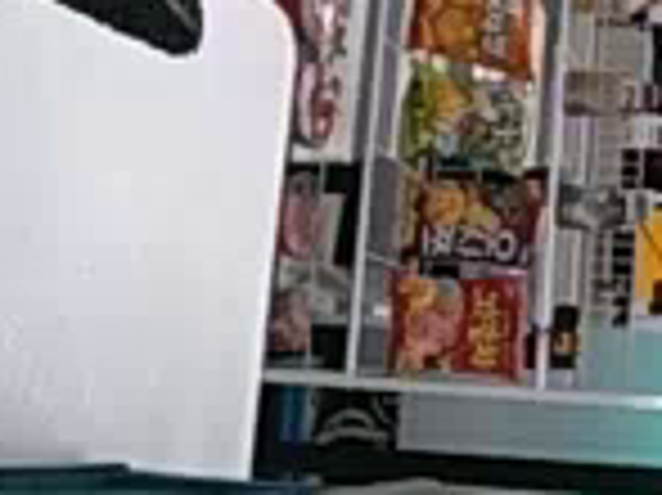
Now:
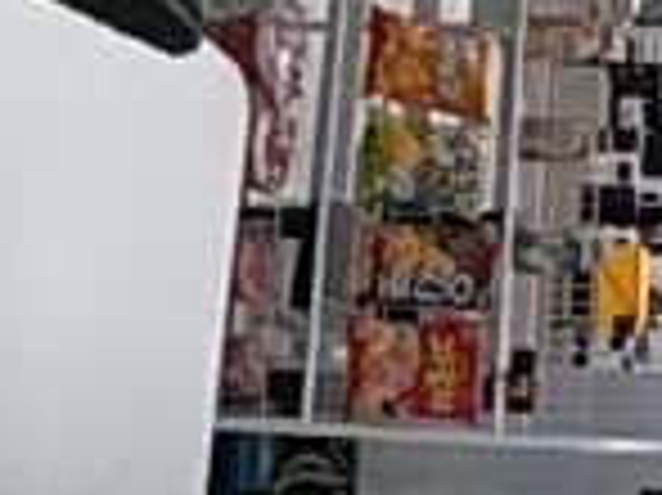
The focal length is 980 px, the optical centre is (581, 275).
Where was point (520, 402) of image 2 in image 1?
[562, 359]
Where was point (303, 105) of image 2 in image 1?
[347, 63]
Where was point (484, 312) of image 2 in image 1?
[526, 269]
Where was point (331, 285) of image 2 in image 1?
[375, 241]
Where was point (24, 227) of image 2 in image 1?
[76, 164]
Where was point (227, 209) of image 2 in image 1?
[274, 154]
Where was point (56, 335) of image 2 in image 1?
[107, 273]
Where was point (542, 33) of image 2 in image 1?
out of view
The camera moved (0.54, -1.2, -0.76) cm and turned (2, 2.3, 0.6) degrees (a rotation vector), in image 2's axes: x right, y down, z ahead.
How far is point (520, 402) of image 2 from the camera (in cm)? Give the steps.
Match in image 1: (562, 359)
Lens distortion: small
Corrected for the turn = (562, 359) rotated by (-2, -2.3, -0.6) degrees = (524, 394)
Parallax in y = 394 − 402 = -8 px, too small to triangulate
Estimated depth ≈ 139.3 cm
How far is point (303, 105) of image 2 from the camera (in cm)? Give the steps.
Match in image 1: (347, 63)
Lens distortion: small
Corrected for the turn = (347, 63) rotated by (-2, -2.3, -0.6) degrees = (305, 99)
Parallax in y = 99 − 105 = -6 px, too small to triangulate
Estimated depth ≈ 177.4 cm
